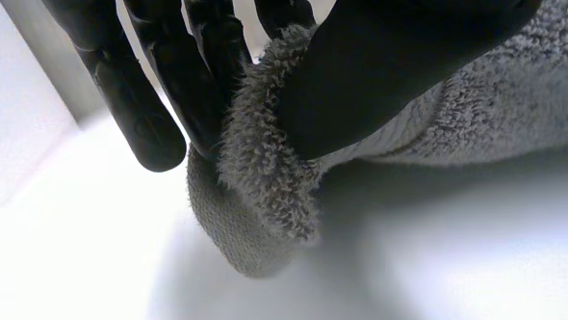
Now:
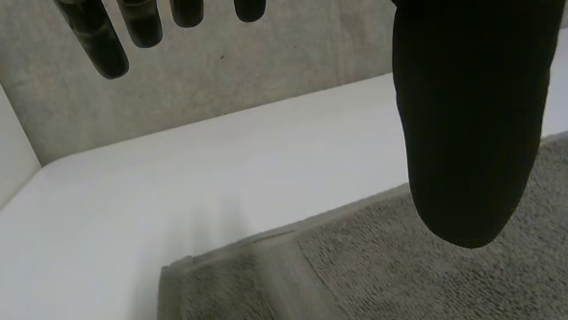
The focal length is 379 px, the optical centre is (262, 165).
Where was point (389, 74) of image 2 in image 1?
out of view
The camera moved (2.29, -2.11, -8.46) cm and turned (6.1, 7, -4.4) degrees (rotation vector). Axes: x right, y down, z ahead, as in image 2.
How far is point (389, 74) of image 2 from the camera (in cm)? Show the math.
In image 1: out of view, so can't triangulate
Estimated depth ~ 70.7 cm
